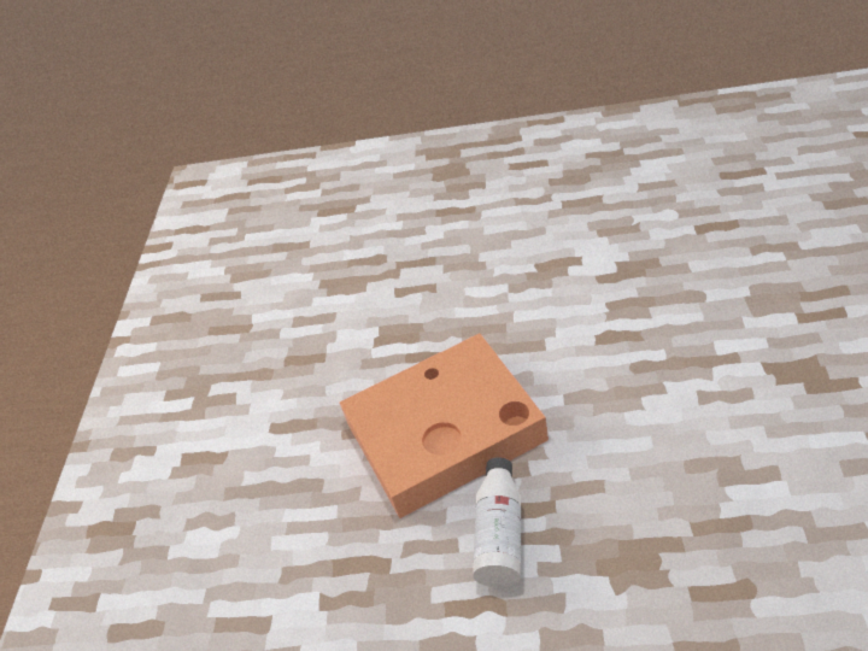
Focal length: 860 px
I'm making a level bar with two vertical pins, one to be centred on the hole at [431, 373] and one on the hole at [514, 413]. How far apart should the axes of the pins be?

0.124 m

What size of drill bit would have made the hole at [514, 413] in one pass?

0.036 m

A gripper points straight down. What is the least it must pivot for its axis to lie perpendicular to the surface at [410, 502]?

90 degrees

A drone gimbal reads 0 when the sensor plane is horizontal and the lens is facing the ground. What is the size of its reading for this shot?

44 degrees

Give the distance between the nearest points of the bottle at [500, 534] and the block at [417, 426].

0.007 m

